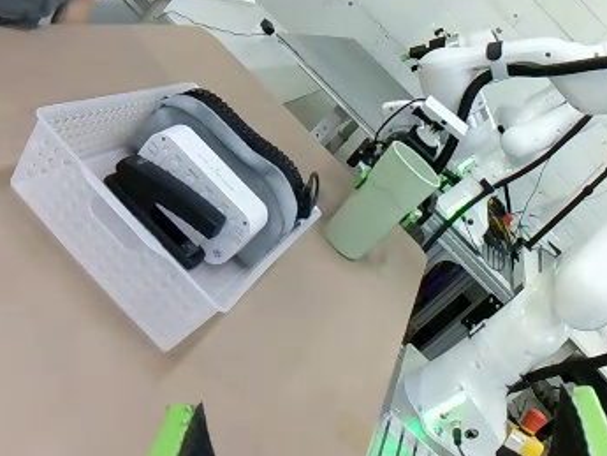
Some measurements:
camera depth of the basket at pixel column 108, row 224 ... 47.1 cm
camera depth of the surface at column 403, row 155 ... 85.2 cm
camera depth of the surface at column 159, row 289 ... 47.6 cm
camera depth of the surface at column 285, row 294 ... 69.6 cm
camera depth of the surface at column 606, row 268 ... 79.0 cm
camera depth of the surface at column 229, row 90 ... 101.9 cm
